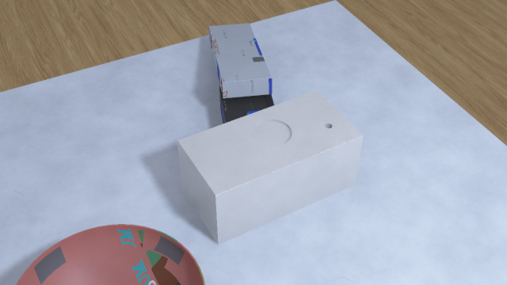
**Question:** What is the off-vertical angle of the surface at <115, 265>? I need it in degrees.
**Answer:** About 49 deg

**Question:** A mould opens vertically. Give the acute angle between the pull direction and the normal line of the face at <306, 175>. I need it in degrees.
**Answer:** About 90 deg

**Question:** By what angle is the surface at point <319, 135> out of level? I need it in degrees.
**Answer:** About 0 deg

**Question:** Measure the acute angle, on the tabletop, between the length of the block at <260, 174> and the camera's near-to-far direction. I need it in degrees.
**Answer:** About 60 deg

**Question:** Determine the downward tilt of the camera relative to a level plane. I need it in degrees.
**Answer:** About 43 deg

